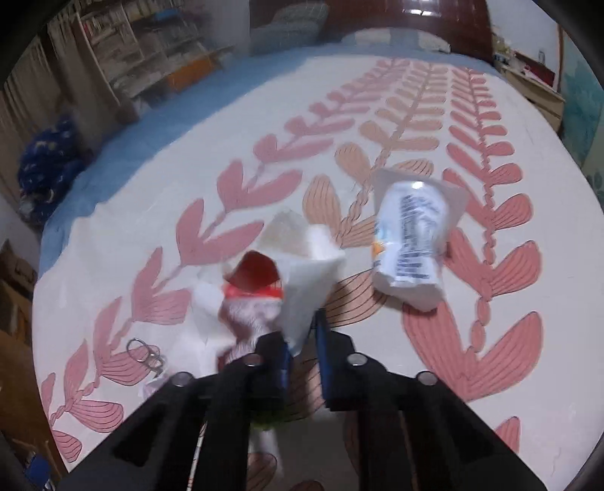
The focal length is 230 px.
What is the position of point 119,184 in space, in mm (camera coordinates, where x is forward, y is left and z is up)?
(368, 397, 163)

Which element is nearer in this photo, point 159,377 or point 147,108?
point 159,377

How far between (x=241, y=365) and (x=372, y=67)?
2.423 feet

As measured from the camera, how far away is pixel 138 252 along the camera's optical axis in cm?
21.1

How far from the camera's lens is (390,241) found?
0.397 ft

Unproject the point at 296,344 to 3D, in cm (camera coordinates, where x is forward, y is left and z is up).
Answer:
(10.8, 0.3, -4.1)

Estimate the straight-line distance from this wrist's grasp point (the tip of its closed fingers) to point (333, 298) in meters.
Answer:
0.027

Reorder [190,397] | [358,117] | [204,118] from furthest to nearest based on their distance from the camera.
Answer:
[204,118]
[358,117]
[190,397]

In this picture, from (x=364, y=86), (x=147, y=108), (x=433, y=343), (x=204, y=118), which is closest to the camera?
(x=433, y=343)

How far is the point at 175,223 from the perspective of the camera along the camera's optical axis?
8.81 inches

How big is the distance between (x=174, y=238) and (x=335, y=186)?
16.6cm

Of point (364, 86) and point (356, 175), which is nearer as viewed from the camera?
point (356, 175)

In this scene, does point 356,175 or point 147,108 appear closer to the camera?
point 356,175

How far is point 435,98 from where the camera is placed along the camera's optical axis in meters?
0.304

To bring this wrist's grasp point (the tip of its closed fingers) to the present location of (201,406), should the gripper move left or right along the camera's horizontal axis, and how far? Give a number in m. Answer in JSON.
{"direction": "left", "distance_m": 0.037}

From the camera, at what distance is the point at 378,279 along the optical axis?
121 millimetres

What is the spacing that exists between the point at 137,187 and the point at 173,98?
3.507 ft

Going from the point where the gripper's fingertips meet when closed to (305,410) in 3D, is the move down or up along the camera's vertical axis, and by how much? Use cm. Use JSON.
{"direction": "down", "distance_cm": 4.4}

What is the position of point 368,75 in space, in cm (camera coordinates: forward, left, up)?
(42.0, -16.3, 45.2)

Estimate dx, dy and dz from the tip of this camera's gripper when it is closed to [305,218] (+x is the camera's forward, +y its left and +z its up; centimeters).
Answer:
(5.8, -0.2, 7.0)

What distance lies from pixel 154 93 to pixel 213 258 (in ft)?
6.139

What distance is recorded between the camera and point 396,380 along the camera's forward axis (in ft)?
0.230

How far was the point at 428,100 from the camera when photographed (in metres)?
0.301

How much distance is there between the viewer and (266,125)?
31.6 cm

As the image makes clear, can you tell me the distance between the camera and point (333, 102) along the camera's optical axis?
0.329m

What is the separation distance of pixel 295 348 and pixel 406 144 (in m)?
0.244

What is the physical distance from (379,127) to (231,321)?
0.283 metres
